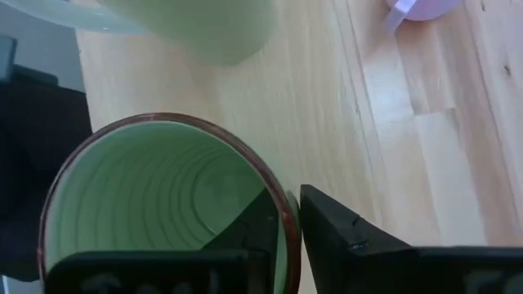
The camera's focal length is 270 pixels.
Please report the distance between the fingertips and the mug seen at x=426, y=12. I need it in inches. about 11.6 inches
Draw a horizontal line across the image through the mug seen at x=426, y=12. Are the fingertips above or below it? below
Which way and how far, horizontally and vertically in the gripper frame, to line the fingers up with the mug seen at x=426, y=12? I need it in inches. right by 6.6 inches and up by 3.7 inches
